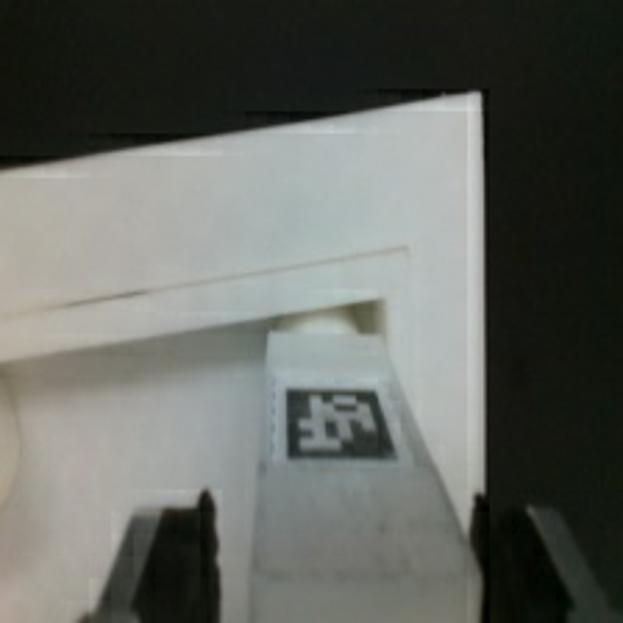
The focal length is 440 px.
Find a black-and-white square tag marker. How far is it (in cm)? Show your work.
Location: (321, 424)
Edge pixels: (287, 424), (385, 424)
Size in the image = 385 - 287 = 98 px
Real size ≈ 1.8 cm
Distance from the camera = focal length × real size / size in the image = 440 × 1.8 / 98 = 8.1 cm
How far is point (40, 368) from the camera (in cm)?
14.2
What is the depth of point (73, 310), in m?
0.114
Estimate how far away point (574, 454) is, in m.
0.156
